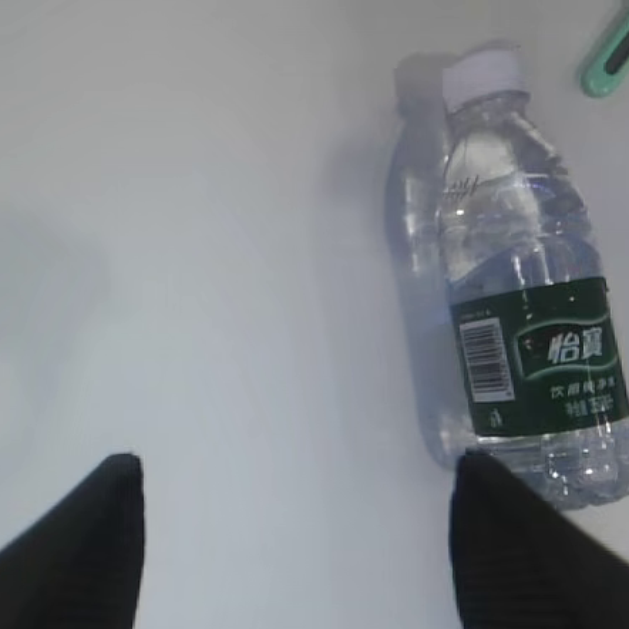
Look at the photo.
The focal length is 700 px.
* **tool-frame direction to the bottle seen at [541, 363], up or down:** Down
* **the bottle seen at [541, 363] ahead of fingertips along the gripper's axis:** 13.3 centimetres
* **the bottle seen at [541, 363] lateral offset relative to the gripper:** Right 9.1 centimetres
